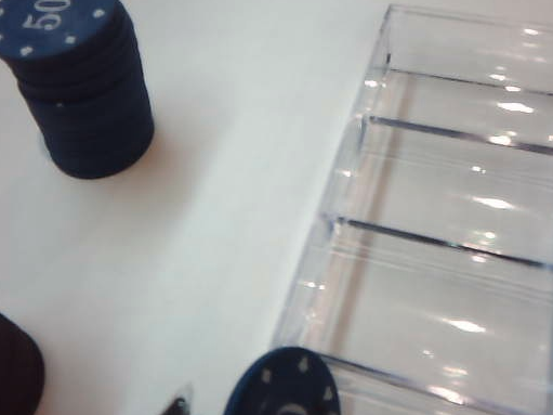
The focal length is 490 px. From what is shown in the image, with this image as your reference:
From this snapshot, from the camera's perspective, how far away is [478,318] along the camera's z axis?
138 millimetres

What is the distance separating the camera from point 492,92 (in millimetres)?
181

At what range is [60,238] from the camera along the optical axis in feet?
0.55

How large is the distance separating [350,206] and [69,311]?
0.09 metres

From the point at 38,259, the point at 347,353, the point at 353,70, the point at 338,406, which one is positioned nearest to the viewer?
the point at 338,406

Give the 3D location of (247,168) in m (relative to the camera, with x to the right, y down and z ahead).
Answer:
(-0.010, -0.014, 0.175)

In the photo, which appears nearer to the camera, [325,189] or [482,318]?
[482,318]

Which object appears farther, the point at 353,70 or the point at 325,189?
the point at 353,70

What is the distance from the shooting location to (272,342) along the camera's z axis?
0.14 m

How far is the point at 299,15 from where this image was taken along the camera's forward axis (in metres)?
0.22

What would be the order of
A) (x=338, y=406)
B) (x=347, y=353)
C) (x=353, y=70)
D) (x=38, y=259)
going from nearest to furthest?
(x=338, y=406) < (x=347, y=353) < (x=38, y=259) < (x=353, y=70)

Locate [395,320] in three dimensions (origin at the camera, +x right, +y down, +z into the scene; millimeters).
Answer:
(34, 33, 140)

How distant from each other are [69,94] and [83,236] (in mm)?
47

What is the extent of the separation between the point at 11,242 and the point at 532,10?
0.717 feet

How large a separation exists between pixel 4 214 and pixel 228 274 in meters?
0.08

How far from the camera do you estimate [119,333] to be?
14.7cm

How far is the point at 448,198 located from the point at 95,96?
0.12m

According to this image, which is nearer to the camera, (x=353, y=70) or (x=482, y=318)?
(x=482, y=318)

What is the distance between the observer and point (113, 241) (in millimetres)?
165

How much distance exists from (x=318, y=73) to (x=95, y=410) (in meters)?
0.14

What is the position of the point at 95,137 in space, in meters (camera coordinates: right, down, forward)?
(-0.058, -0.023, 0.163)

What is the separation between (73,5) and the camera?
0.15 meters

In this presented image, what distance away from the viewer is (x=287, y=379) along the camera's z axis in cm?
10.1
